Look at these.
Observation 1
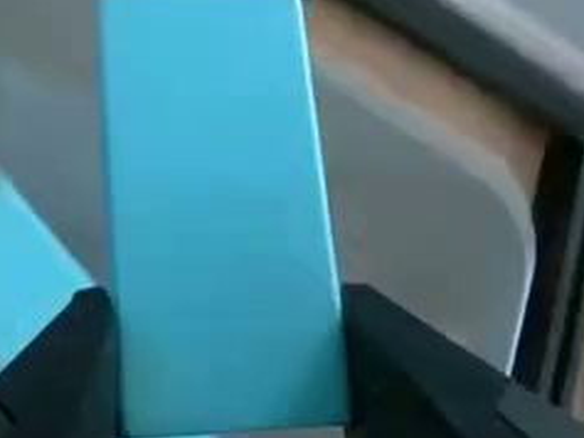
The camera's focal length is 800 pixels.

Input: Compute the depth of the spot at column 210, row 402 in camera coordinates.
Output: 95 millimeters
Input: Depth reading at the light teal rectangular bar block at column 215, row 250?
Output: 99 millimeters
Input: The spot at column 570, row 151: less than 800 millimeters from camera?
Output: yes
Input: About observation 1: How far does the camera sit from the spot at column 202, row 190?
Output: 100 millimeters
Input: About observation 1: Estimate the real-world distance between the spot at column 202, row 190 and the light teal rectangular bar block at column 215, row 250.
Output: 8 millimeters
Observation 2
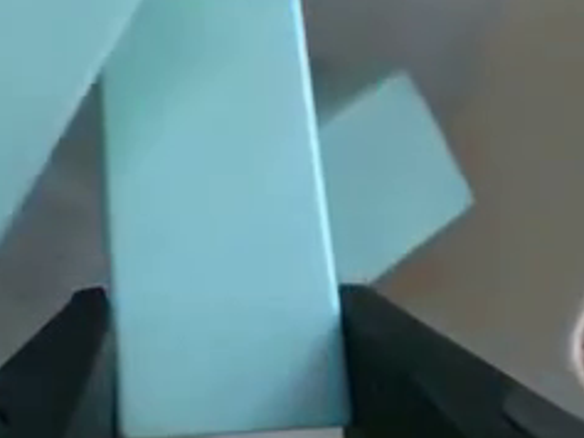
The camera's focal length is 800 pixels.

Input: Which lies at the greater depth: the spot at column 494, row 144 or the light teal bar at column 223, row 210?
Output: the spot at column 494, row 144
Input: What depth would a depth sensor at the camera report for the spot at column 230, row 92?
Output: 102 millimeters
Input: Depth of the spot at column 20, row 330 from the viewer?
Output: 154 millimeters
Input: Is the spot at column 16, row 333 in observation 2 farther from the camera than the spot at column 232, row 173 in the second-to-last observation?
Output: yes
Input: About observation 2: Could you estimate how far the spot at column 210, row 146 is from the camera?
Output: 100 millimeters
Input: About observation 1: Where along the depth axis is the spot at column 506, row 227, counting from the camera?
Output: 229 millimeters
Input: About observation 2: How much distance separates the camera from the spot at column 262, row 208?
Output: 99 millimeters
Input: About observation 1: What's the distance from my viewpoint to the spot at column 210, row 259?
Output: 98 millimeters
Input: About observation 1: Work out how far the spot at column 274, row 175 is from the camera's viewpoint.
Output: 102 millimeters
